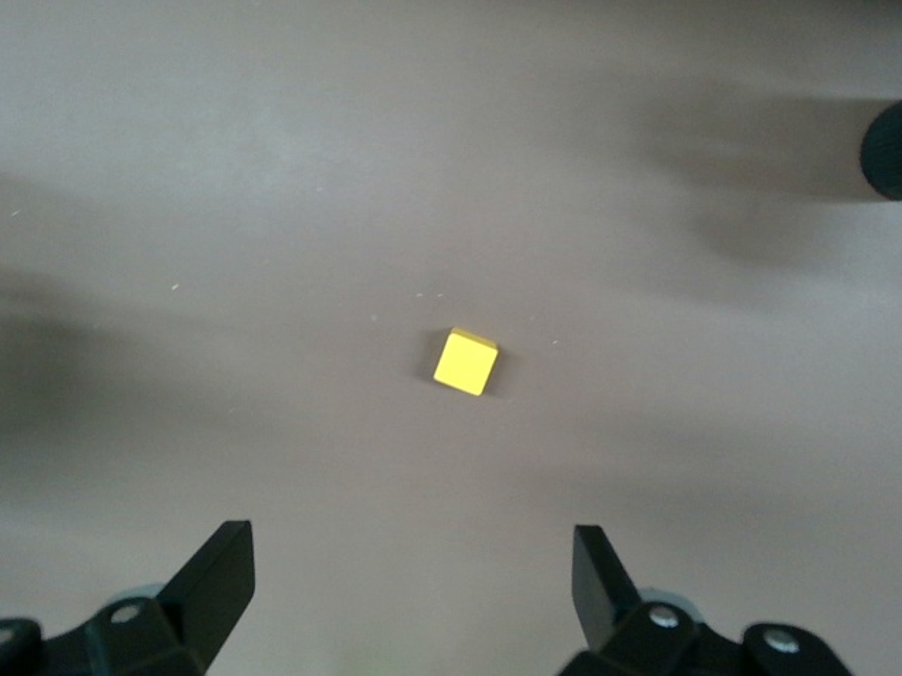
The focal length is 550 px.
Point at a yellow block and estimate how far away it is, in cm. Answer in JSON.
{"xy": [468, 355], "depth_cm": 54.8}
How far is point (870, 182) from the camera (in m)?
0.532
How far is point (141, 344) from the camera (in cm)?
60.3
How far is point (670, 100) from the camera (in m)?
0.534
